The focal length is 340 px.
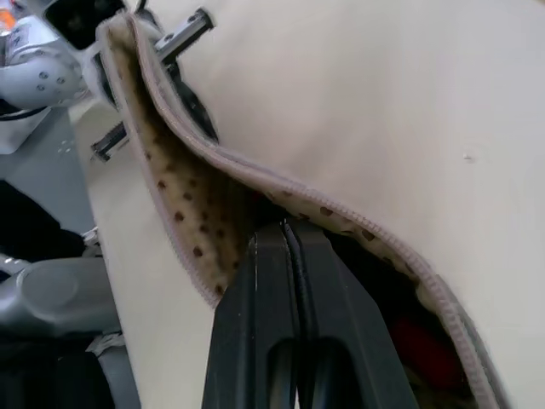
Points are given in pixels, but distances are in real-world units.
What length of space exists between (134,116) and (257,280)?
3.35 inches

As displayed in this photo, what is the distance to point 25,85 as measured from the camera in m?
0.266

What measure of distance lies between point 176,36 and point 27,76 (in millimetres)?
140

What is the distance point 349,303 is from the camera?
0.062m

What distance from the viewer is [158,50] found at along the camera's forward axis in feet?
0.702

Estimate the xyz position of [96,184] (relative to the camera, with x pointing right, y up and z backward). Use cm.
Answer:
(-14.8, 1.7, -28.6)

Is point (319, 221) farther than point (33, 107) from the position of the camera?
No

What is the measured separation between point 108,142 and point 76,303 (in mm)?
253

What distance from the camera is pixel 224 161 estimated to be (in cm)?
10.1

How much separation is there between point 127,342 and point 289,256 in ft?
0.649

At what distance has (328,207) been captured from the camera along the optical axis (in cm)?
8.7

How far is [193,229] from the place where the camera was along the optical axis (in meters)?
0.110

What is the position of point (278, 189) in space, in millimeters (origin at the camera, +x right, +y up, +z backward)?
(2, 4, -92)

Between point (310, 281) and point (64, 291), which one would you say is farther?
point (64, 291)

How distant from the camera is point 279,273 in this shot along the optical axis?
6.7 centimetres

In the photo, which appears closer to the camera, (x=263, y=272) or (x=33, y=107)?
(x=263, y=272)

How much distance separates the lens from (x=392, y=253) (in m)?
0.082

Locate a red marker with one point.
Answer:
(427,349)
